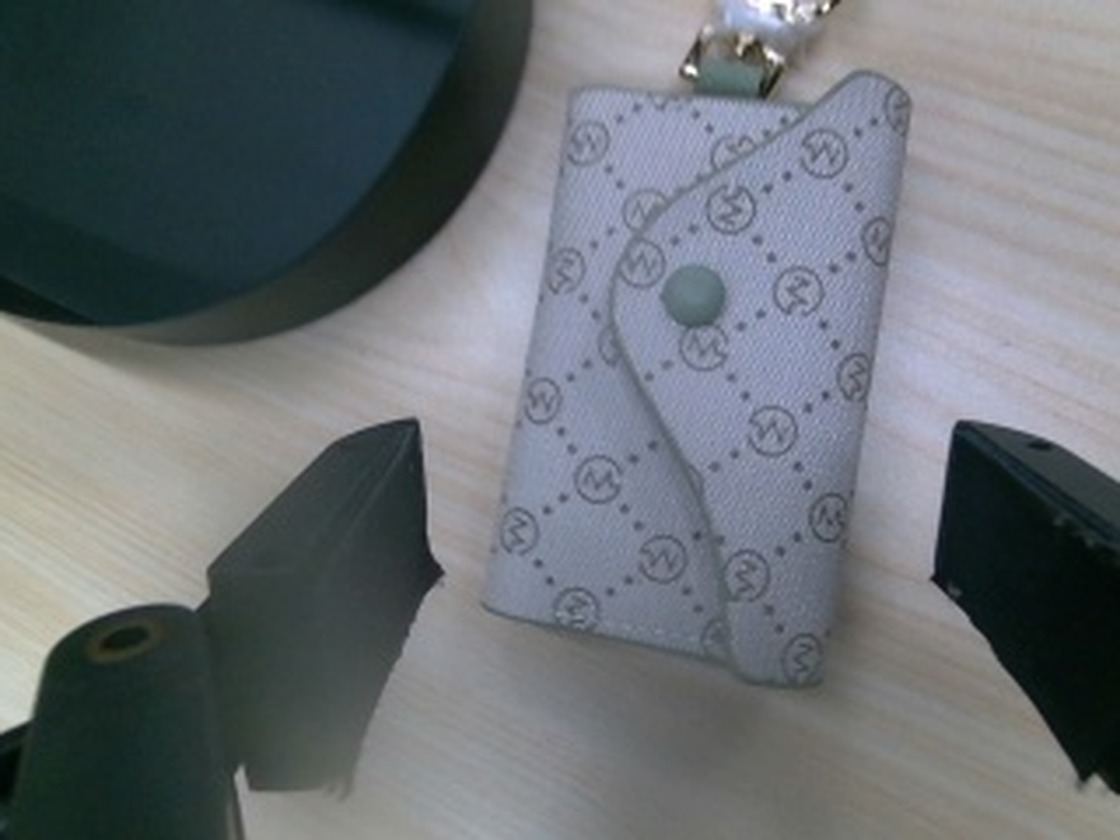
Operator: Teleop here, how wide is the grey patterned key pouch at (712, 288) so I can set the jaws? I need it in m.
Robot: 0.059 metres
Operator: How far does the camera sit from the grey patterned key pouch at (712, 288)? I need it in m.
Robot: 0.126 metres
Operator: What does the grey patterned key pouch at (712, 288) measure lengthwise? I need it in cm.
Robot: 9.9 centimetres
